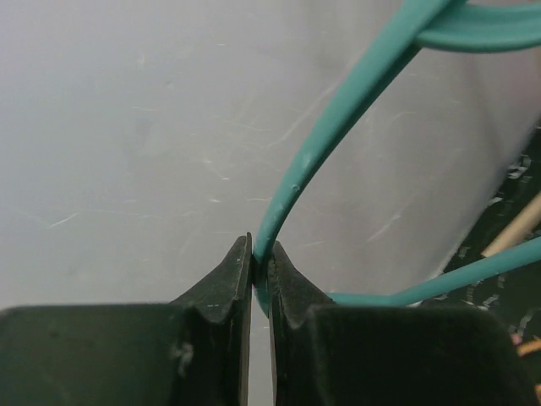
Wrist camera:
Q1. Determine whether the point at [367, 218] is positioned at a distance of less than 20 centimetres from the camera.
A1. no

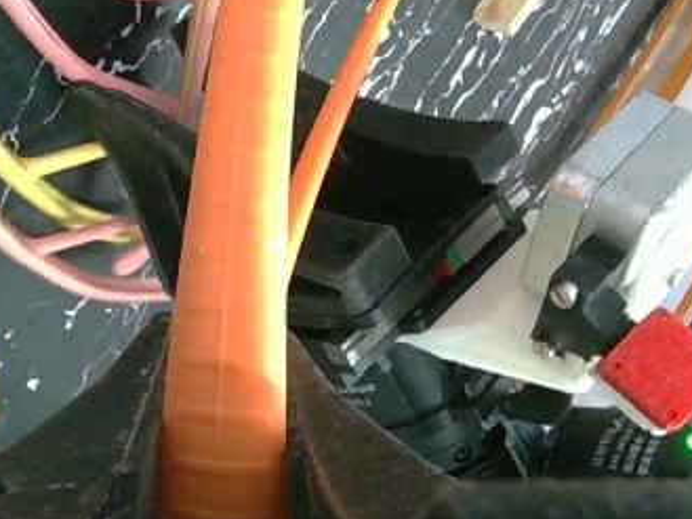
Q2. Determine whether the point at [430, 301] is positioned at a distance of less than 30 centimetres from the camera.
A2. yes

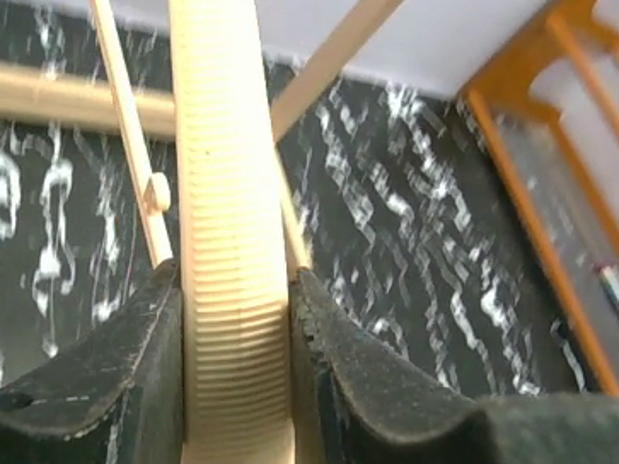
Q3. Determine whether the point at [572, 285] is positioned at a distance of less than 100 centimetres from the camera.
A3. yes

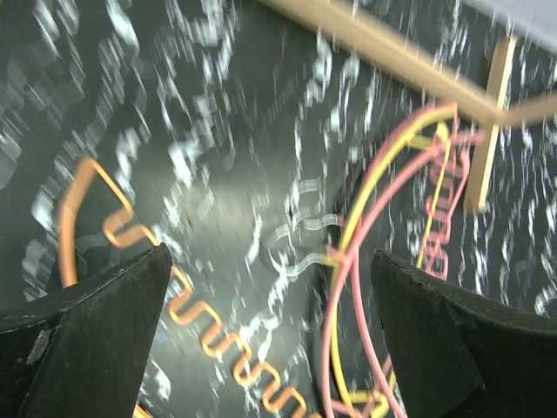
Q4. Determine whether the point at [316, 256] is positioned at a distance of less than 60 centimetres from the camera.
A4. yes

